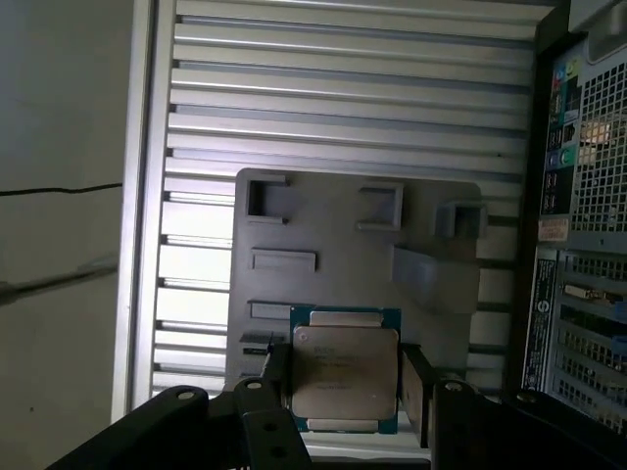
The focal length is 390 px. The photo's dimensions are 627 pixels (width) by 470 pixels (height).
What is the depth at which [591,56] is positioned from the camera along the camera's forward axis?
282 mm

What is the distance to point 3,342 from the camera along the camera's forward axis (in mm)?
1173

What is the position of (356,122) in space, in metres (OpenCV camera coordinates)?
(0.037, -0.105, 0.348)

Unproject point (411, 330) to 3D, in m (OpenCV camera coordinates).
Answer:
(0.088, 0.082, 0.349)

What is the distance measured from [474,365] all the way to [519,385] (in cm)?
3.9

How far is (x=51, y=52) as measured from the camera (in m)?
1.141

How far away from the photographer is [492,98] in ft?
1.134

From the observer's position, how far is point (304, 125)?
34.8cm

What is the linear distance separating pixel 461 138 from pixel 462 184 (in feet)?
0.139

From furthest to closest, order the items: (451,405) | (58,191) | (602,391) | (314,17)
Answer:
(58,191) > (314,17) > (602,391) > (451,405)

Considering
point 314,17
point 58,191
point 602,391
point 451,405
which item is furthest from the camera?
point 58,191

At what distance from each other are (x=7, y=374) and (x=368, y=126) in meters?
1.400

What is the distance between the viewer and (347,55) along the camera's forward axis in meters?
0.345

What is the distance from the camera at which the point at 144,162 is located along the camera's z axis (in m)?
0.353

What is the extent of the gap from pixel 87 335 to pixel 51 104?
70.5 centimetres

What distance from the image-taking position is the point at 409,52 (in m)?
0.345

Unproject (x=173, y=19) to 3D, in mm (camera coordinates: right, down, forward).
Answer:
(-127, -199, 345)

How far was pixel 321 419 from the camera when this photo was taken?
15.8 cm

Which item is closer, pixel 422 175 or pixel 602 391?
pixel 602 391

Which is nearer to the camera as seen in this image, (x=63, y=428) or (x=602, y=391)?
(x=602, y=391)

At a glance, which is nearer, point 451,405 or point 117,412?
point 451,405

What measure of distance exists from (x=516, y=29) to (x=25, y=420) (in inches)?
61.97

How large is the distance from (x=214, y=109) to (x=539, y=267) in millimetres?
318
